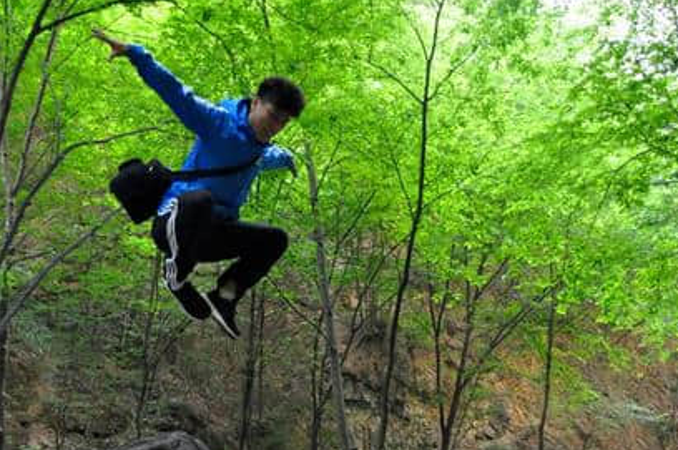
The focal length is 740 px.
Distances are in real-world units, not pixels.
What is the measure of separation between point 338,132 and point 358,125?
280 millimetres

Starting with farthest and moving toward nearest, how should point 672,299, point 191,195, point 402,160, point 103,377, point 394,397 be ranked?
point 394,397
point 103,377
point 672,299
point 402,160
point 191,195

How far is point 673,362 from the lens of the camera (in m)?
33.0

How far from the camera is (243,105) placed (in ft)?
12.5

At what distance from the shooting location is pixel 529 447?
25.7 meters

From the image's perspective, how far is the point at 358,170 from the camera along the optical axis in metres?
10.3

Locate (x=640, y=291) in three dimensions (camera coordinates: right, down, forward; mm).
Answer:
(4109, 927, 10546)

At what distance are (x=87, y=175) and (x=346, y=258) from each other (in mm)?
4819

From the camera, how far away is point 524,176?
1044 cm

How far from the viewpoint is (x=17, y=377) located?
59.5ft

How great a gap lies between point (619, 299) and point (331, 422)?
11.0 m

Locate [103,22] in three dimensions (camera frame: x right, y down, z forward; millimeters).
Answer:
(-2681, -2312, 8321)

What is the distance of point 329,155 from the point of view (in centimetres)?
1034

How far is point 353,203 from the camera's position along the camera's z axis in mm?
11350

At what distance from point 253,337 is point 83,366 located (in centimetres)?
493

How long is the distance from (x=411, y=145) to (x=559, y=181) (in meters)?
2.07

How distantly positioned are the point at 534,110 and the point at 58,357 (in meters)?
10.9

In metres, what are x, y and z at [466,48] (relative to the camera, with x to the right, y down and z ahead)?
(1.53, -2.14, 9.36)

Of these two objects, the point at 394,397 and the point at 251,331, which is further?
the point at 394,397

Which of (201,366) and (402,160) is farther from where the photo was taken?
(201,366)

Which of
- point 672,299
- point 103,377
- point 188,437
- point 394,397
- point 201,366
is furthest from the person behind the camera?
point 394,397

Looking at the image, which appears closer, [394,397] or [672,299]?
[672,299]

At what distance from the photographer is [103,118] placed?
8.90 metres
